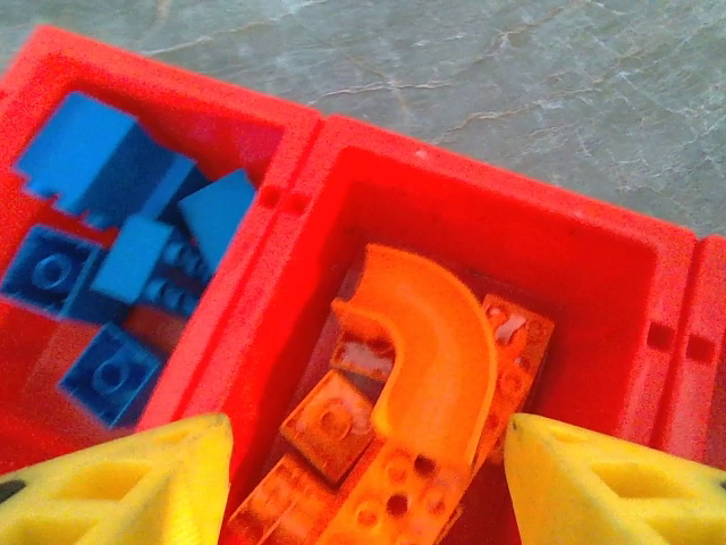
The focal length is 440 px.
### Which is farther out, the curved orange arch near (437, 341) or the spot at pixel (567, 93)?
The spot at pixel (567, 93)

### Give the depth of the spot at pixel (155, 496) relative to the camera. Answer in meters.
0.06 m

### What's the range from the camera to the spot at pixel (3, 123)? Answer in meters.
0.16 m

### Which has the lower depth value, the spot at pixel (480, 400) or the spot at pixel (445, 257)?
The spot at pixel (480, 400)

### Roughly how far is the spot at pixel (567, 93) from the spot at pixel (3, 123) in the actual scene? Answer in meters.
0.25 m

